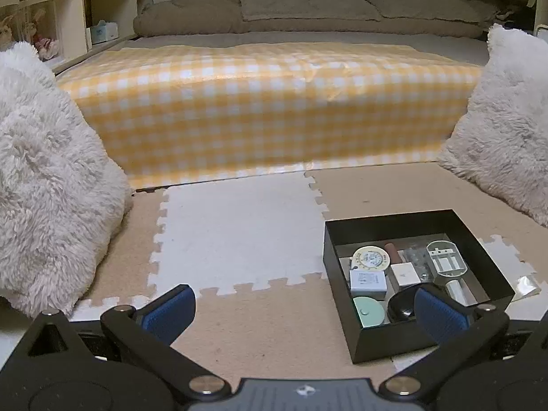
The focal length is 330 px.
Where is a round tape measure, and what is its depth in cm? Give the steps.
Pixel: (371, 258)
Endpoints: (351, 258), (389, 258)
Apparent span = 389 − 351 = 38 px
Physical span ≈ 5.3 cm
Depth = focal length × physical span ÷ apparent span = 330 × 5.3 ÷ 38 = 46.0 cm
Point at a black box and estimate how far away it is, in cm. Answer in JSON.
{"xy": [383, 340], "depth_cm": 31.3}
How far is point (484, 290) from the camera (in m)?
0.381
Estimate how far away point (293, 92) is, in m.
0.555
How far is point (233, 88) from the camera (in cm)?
53.1
